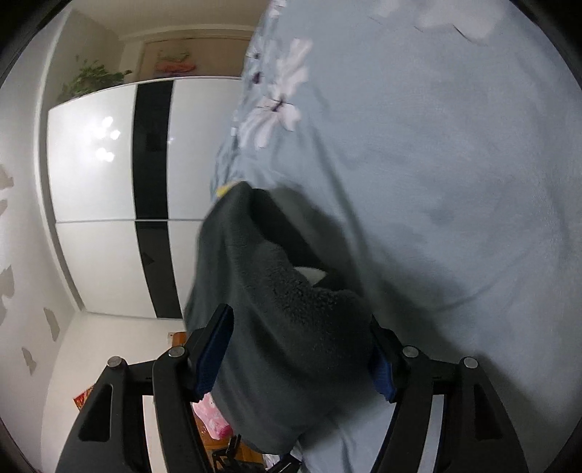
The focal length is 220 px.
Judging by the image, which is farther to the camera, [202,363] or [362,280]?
[362,280]

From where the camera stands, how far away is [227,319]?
4.05 inches

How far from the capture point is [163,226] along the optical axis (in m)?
1.370

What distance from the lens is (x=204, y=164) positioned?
31.31 inches

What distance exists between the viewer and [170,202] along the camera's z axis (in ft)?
3.926

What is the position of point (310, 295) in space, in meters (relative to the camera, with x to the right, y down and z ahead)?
(0.008, 0.018, 0.088)

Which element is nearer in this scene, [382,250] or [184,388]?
[184,388]

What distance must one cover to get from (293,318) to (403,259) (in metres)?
0.055

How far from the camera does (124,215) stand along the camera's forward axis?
3.983 ft

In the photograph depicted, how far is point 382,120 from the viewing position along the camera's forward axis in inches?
3.37

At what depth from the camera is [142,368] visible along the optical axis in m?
0.063

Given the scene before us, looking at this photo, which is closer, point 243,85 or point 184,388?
point 184,388

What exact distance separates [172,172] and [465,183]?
134.4 centimetres

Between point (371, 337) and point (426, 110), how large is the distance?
0.319 feet

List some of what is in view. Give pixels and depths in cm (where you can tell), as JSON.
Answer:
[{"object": "plant", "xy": [90, 76]}, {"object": "flowered blue duvet", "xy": [436, 146], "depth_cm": 6.4}]

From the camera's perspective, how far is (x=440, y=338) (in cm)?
7.4

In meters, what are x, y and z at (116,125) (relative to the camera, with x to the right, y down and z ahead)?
(-1.057, -0.758, 0.894)
